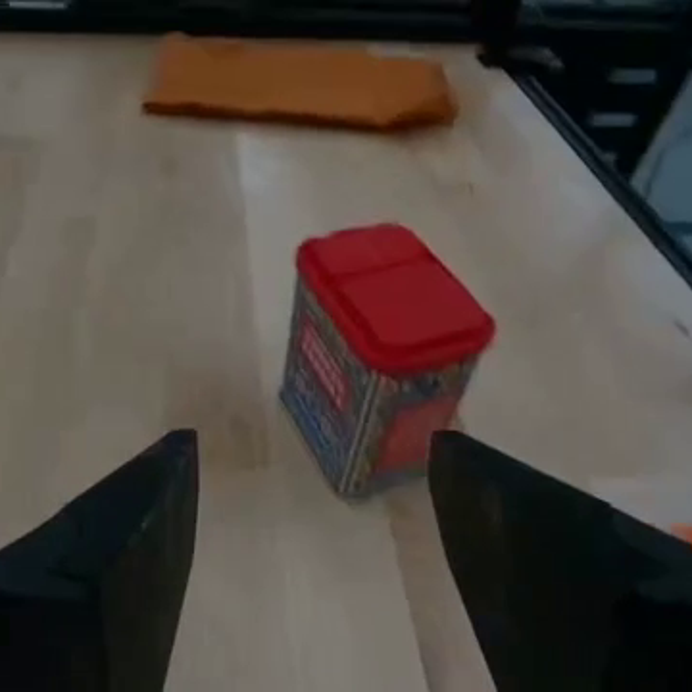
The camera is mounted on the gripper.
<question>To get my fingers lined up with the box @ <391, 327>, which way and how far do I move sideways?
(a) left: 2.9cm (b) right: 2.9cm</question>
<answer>(b)</answer>
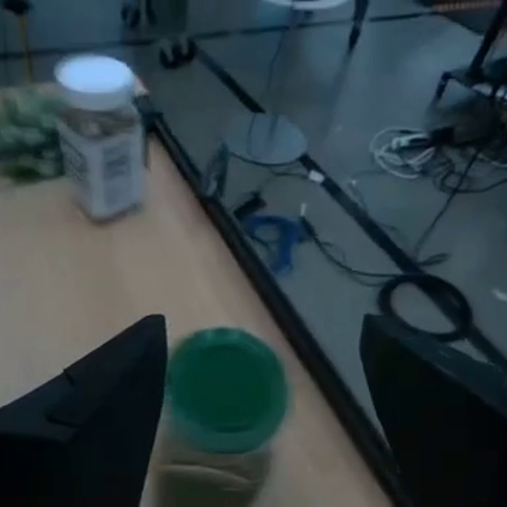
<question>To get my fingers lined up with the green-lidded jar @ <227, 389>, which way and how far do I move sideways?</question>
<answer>Left: 0.8cm.</answer>
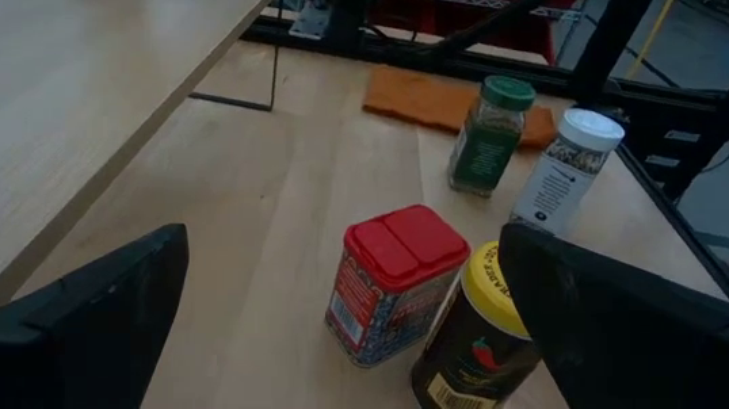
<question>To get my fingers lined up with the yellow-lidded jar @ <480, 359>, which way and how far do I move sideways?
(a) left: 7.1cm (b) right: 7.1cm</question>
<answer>(b)</answer>
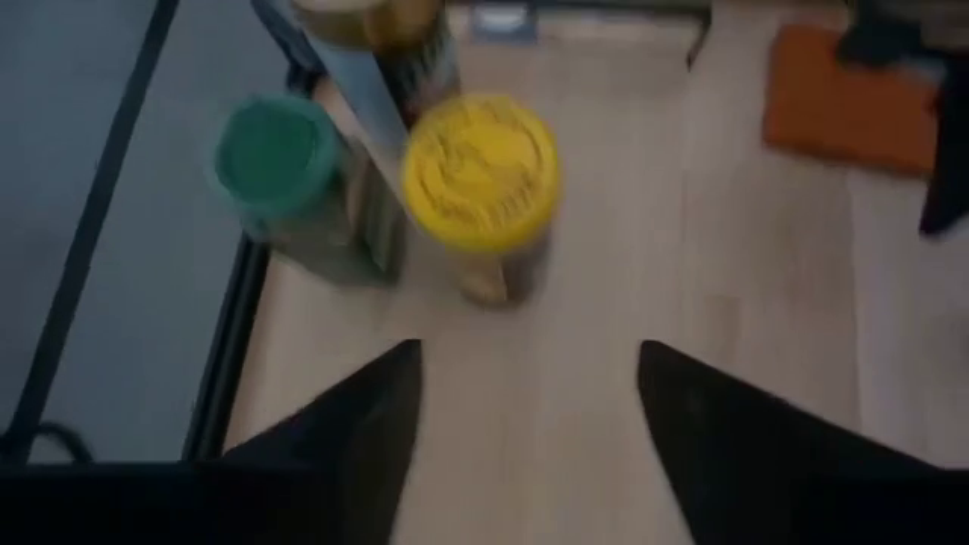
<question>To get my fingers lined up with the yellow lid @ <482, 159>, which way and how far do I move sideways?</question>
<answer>Left: 1.3cm.</answer>
